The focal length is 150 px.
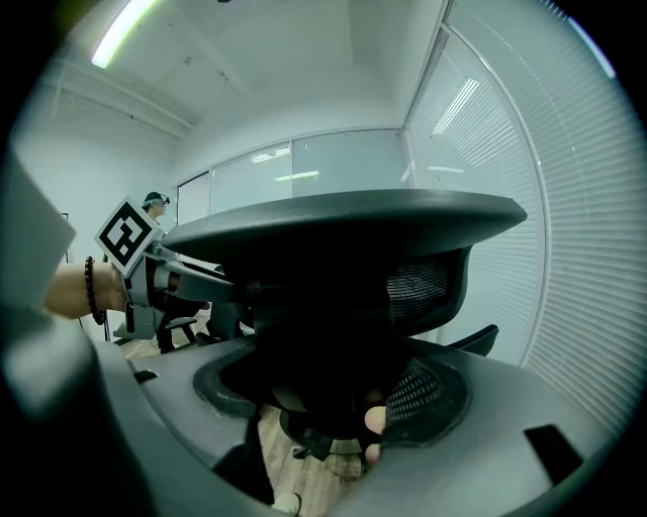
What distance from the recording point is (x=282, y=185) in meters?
1.576

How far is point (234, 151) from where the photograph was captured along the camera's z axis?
1678mm

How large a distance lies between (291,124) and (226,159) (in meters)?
1.000

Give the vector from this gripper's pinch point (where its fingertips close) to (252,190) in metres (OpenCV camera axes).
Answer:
(-0.875, -0.865, 1.540)

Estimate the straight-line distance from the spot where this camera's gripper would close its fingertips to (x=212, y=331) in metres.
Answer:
1.302

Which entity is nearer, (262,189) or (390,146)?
(390,146)

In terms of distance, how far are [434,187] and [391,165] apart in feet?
2.003

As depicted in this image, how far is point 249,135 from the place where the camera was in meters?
1.627

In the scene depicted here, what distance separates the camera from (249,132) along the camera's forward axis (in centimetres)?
162.5

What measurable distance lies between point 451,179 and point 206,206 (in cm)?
273.6

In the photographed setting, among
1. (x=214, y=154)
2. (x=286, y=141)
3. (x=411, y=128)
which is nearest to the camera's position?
(x=411, y=128)

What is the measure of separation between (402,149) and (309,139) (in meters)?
1.046

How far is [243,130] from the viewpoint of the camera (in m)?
1.639

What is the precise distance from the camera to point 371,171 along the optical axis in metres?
1.421

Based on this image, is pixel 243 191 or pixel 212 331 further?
pixel 243 191

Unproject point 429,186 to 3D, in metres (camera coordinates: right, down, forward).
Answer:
(0.845, -0.586, 1.044)

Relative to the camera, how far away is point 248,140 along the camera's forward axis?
1633 millimetres

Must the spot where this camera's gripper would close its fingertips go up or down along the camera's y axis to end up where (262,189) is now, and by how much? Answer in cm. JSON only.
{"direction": "up", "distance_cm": 85.3}

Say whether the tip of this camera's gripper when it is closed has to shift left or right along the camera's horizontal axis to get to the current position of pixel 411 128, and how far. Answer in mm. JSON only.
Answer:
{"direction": "right", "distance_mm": 841}

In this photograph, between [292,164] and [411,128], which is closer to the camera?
[411,128]

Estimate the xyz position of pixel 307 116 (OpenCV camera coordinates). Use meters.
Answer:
(-0.220, -1.744, 1.481)

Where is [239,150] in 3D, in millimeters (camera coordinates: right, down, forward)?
(-1175, -1454, 1663)

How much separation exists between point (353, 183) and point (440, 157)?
83.6 centimetres

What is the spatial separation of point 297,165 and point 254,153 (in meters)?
0.668

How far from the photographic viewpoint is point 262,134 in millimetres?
1593

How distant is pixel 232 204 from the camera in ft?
5.607

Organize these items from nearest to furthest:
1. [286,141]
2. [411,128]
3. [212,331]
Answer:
[212,331], [411,128], [286,141]
